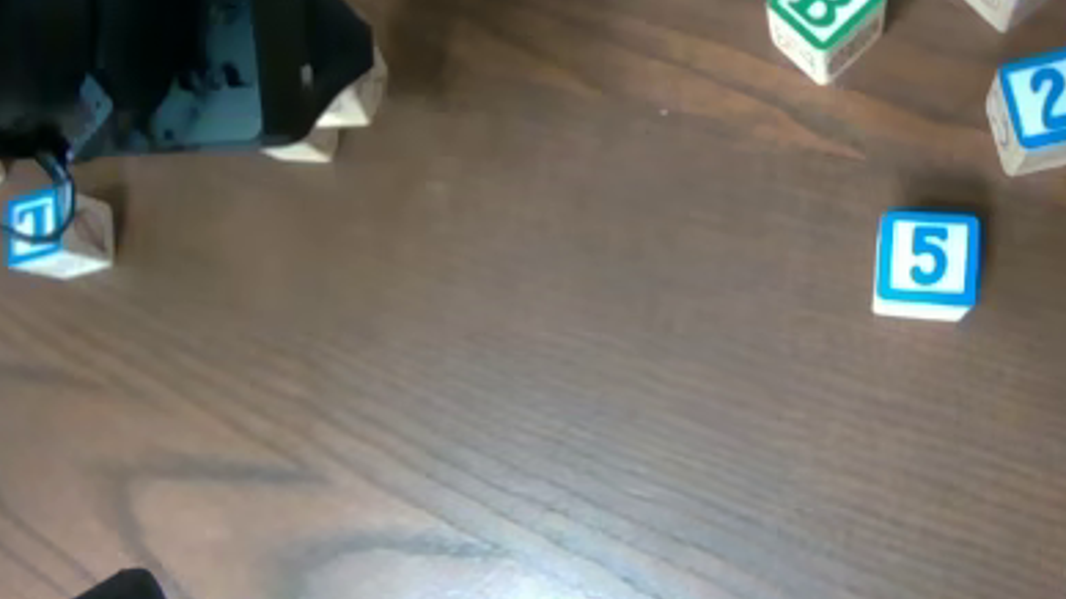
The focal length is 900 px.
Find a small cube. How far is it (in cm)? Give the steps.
Location: (927, 243)
Endpoints: (924, 316), (931, 212)
Size in pixels = sqrt((931 - 924)^2 + (316 - 212)^2) = 104 px
Actual size ≈ 3.3 cm
Distance = focal length * actual size / size in pixels = 900 * 3.3 / 104 = 28.6 cm
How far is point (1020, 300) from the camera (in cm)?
29.9
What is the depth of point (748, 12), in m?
0.34
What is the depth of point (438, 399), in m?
0.35
